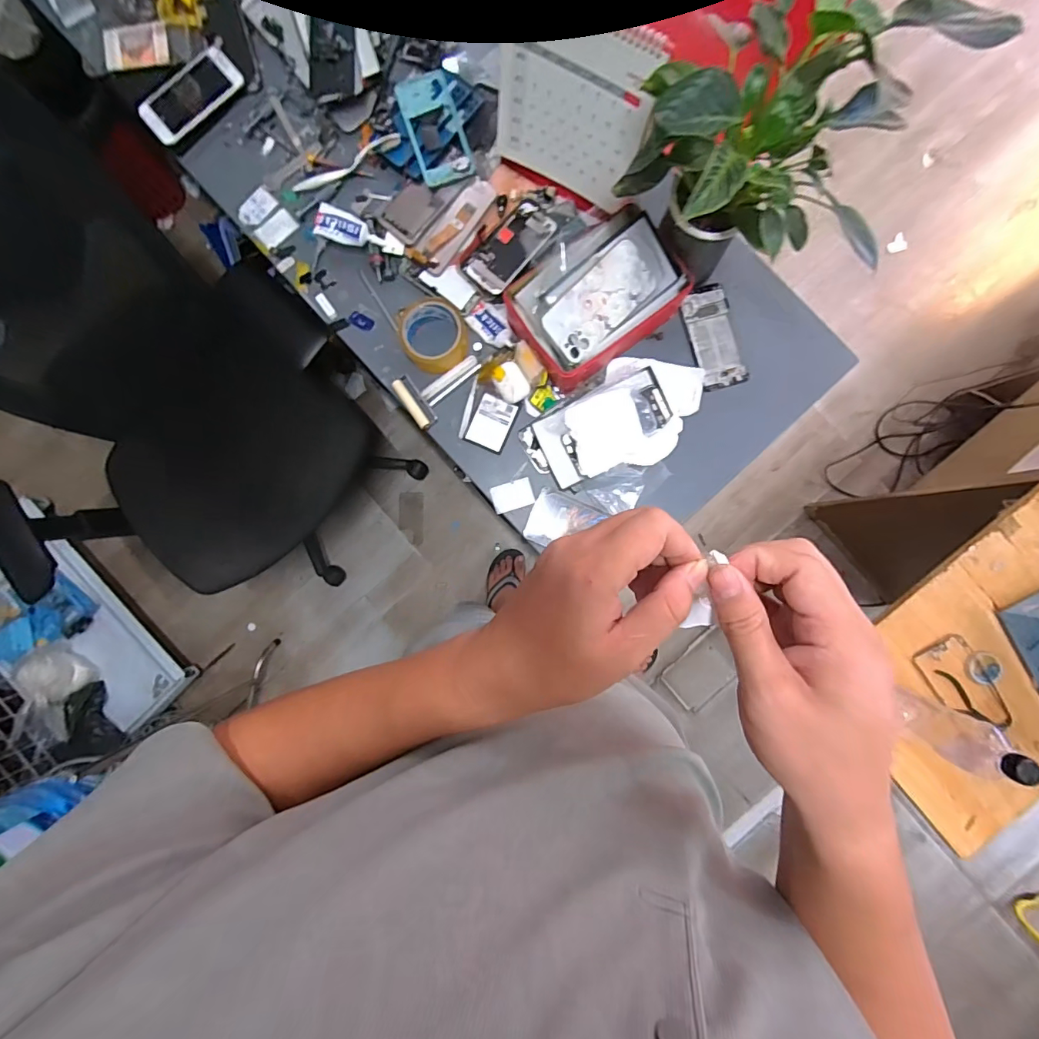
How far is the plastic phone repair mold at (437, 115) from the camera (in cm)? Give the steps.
Opposite edges: (434, 70), (434, 189)
Real size ≈ 17.8 cm
Size in the image = 189 - 70 = 119 px
Focal length ≈ 480 px
Depth = focal length × real size / size in the image = 480 × 17.8 / 119 = 71.8 cm
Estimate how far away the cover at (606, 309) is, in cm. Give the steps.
Opposite edges: (639, 249), (552, 339)
Real size ≈ 16.6 cm
Size in the image = √((639 - 552)² + (339 - 249)²) = 125 px
Depth = focal length × real size / size in the image = 480 × 16.6 / 125 = 63.7 cm
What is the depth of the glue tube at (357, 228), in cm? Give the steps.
Opposite edges: (315, 217), (405, 252)
Real size ≈ 14.4 cm
Size in the image = √((405 - 315)² + (252 - 217)²) = 97 px
Depth = focal length × real size / size in the image = 480 × 14.4 / 97 = 71.3 cm
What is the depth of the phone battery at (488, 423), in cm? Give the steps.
Opposite edges: (501, 399), (480, 447)
Real size ≈ 7.8 cm
Size in the image = √((501 - 480)² + (447 - 399)²) = 52 px
Depth = focal length × real size / size in the image = 480 × 7.8 / 52 = 72.0 cm
